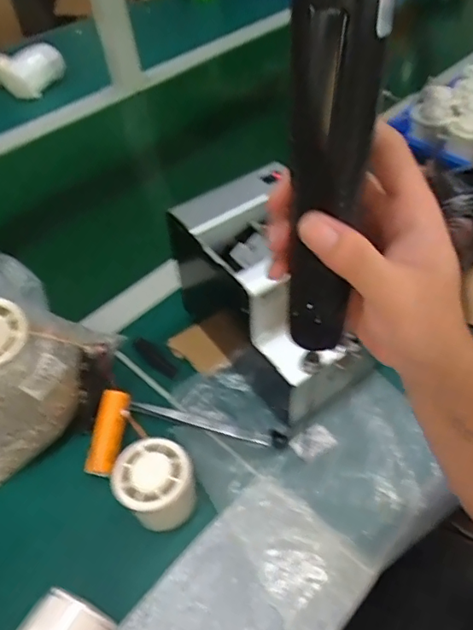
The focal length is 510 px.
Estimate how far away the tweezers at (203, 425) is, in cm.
48.4
